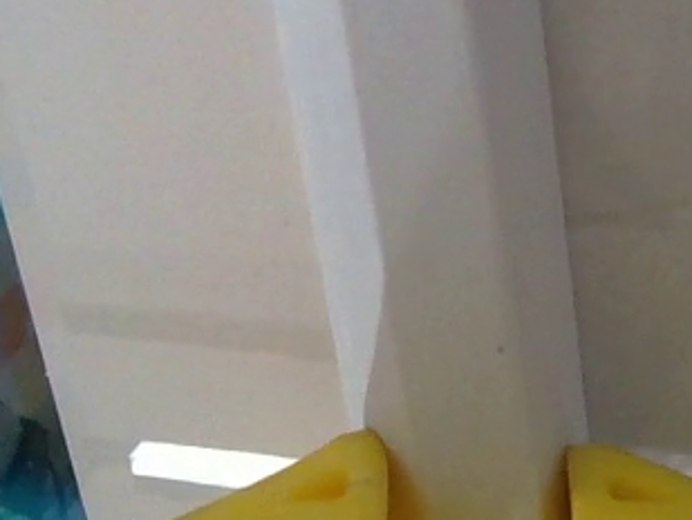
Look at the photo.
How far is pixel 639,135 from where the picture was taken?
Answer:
Its depth is about 8.8 centimetres.
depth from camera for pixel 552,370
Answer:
Depth: 9.0 centimetres.
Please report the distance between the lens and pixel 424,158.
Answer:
Depth: 7.8 centimetres.
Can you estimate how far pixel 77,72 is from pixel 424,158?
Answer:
Around 5.3 centimetres, point to point.
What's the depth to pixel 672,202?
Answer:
Its depth is about 8.9 centimetres.
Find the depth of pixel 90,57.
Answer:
Roughly 10.9 centimetres.
